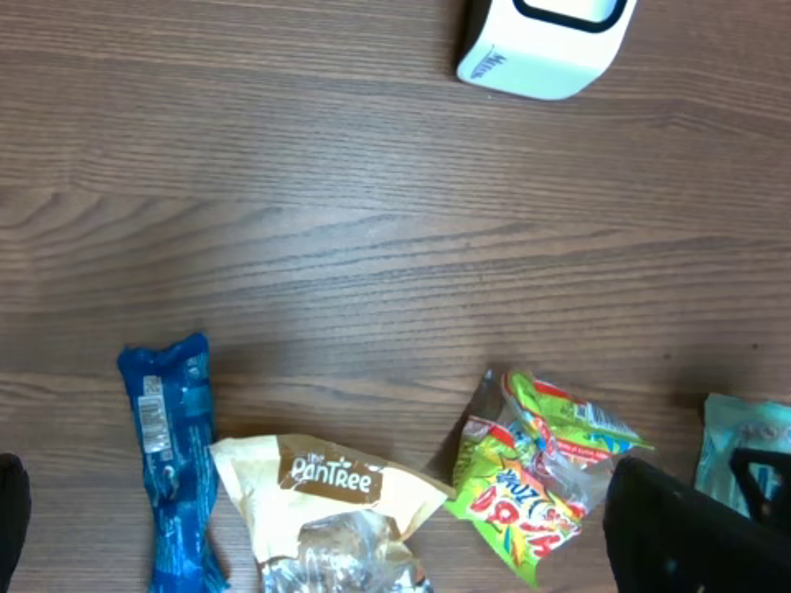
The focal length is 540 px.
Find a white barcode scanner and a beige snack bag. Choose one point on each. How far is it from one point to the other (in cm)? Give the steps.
White barcode scanner: at (542, 43), depth: about 32.8 cm
Beige snack bag: at (332, 503), depth: about 34.5 cm
Difference across the image: about 31.8 cm
Depth difference = 34.5 - 32.8 = 1.7 cm
Distance = sqrt(difference across the image^2 + depth difference^2) = sqrt(31.8^2 + 1.7^2) = 31.8 cm
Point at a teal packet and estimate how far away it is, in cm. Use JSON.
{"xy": [767, 427], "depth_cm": 38.4}
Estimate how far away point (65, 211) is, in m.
0.36
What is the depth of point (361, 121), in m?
0.38
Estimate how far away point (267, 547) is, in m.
0.34
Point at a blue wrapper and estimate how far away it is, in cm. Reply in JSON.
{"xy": [167, 373], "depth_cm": 34.9}
